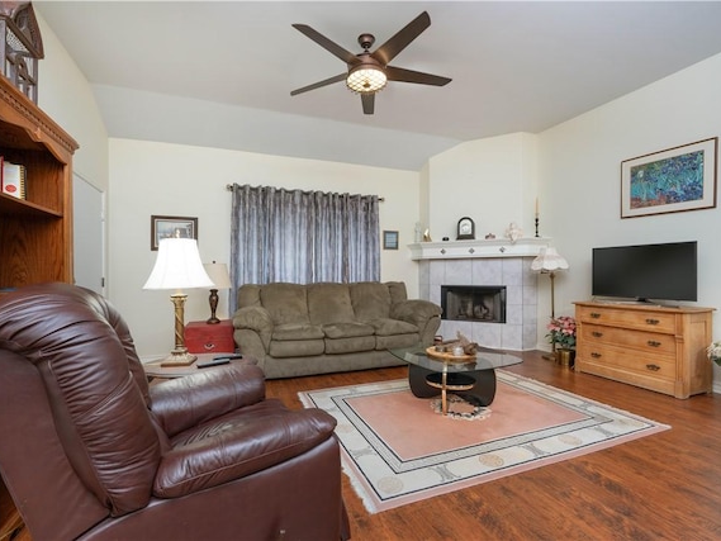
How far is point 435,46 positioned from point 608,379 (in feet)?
11.4

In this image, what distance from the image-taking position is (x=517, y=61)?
120 inches

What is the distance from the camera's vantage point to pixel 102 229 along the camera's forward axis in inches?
141

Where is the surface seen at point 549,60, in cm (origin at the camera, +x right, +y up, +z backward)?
(165, 185, -306)

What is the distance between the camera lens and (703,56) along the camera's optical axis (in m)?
3.08

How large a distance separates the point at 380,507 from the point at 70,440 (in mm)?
1287

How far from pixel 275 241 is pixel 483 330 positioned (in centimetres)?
309

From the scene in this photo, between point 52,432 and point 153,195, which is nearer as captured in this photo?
point 52,432

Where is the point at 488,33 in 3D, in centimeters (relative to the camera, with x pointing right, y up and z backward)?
(98, 182, -267)

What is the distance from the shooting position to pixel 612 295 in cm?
363

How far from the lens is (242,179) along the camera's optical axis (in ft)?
14.6

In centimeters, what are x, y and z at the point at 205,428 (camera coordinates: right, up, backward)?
(-63, -64, -138)

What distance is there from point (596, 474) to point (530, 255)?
10.4 feet

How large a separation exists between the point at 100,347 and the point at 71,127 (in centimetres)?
304

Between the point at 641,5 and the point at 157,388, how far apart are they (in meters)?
3.81

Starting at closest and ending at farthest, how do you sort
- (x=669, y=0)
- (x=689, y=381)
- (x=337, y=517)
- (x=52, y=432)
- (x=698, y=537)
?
(x=52, y=432), (x=337, y=517), (x=698, y=537), (x=669, y=0), (x=689, y=381)

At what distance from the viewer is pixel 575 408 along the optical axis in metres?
2.67

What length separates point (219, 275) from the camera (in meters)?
3.65

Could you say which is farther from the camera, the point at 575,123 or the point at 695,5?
the point at 575,123

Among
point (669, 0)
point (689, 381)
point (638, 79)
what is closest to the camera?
point (669, 0)

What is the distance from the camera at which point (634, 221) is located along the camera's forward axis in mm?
3695

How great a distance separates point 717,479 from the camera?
5.89ft

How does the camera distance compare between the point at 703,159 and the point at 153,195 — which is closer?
the point at 703,159
